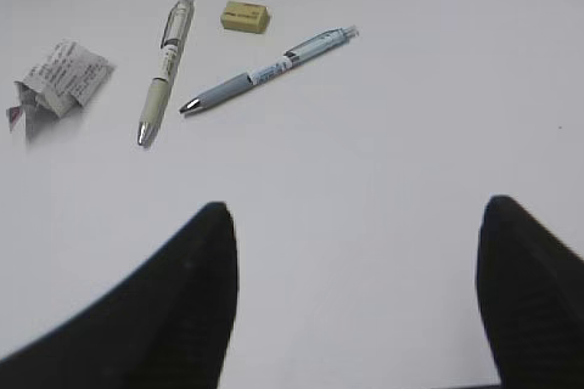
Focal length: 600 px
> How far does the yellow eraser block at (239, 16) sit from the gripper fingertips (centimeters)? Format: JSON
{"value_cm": 36.8}
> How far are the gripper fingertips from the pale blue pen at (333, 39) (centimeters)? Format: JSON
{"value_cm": 33.9}
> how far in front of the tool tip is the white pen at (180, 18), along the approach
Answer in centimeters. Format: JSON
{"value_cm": 36.1}
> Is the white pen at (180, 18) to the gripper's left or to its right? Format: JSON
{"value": "left"}
